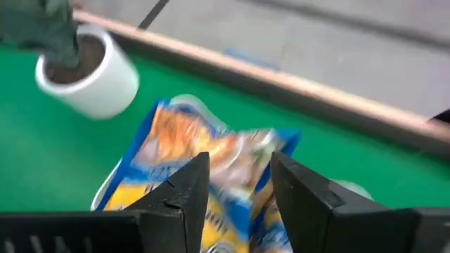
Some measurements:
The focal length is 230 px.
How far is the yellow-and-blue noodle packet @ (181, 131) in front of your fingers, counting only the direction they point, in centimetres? I'd say 10.6 centimetres.
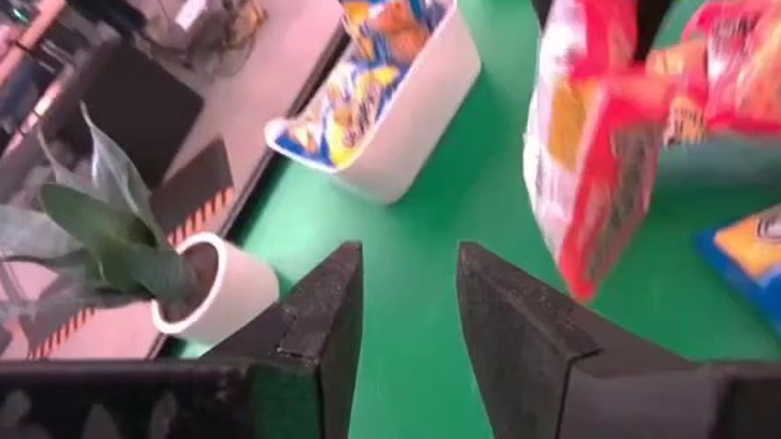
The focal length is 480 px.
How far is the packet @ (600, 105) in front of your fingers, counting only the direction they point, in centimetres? I'd say 5.4 centimetres.
